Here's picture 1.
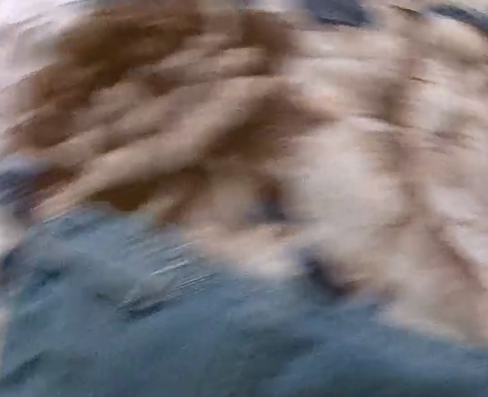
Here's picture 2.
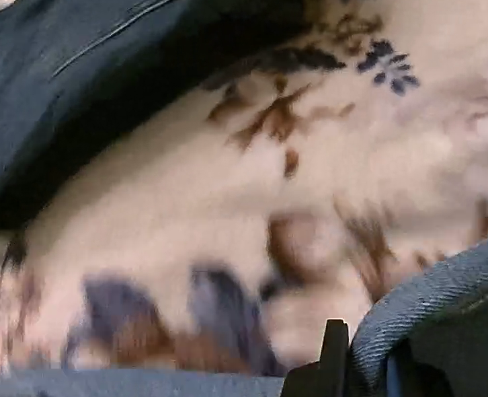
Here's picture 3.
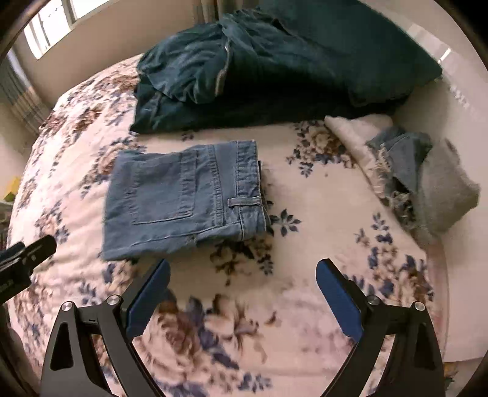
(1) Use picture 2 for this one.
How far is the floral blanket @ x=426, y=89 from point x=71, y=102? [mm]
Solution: 217
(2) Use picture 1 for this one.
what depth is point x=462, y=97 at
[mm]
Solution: 190
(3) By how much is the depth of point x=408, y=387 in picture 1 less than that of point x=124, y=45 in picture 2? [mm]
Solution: 88
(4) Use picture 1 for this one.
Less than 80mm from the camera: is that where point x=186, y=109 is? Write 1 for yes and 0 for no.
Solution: 0
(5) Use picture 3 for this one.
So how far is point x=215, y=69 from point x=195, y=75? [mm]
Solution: 82
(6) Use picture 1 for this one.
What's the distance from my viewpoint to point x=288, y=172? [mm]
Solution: 175
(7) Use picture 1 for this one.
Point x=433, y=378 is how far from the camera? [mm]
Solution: 148
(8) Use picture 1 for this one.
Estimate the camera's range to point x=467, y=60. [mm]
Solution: 198
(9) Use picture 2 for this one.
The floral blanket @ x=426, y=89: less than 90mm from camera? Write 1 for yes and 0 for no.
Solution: 0
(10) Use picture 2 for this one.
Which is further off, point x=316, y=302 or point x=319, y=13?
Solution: point x=319, y=13
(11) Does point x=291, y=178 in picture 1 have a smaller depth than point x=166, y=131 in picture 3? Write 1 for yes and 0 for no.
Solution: 1
